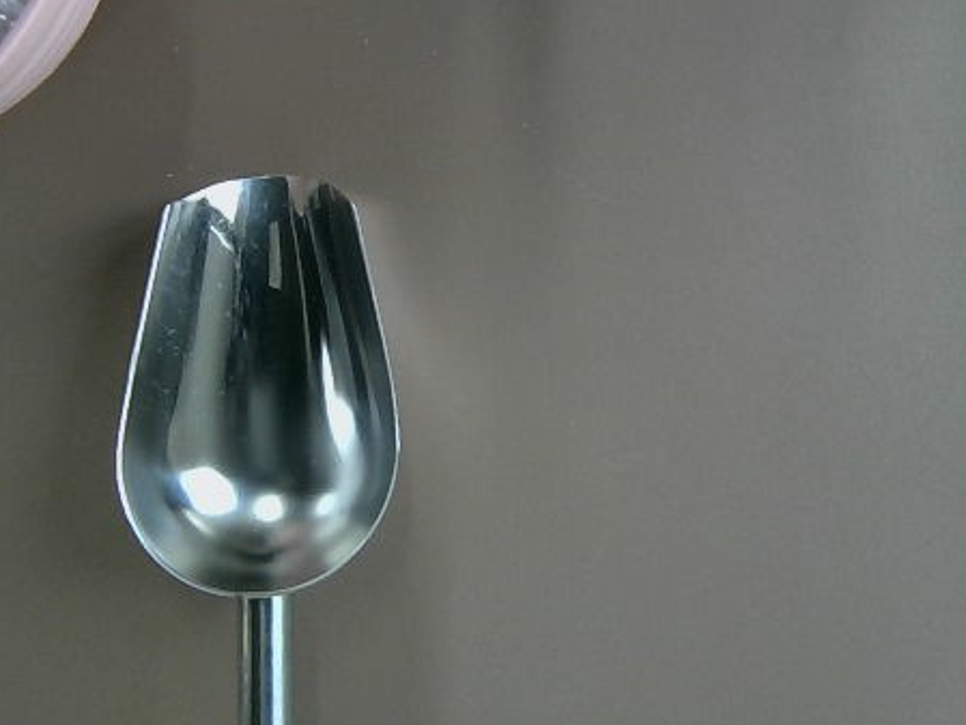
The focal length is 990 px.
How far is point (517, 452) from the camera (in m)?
0.380
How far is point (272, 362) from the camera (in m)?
0.359
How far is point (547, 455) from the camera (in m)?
0.379
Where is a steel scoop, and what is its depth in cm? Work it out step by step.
Pixel: (257, 452)
Endpoints: (123, 500), (388, 500)
Size in pixels = 388 − 123 = 265 px
Physical size ≈ 9.2 cm
Distance = focal length × physical size / size in pixels = 990 × 9.2 / 265 = 34.4 cm
